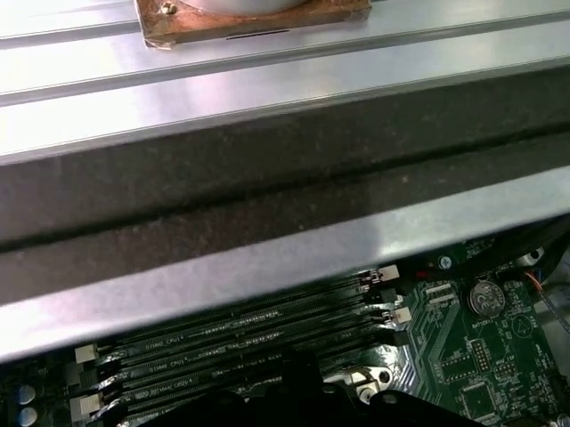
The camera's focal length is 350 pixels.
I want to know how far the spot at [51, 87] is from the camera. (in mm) 218
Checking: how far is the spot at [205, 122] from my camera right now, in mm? 229
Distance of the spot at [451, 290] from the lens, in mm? 193
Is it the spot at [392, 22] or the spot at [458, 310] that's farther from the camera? spot at [392, 22]
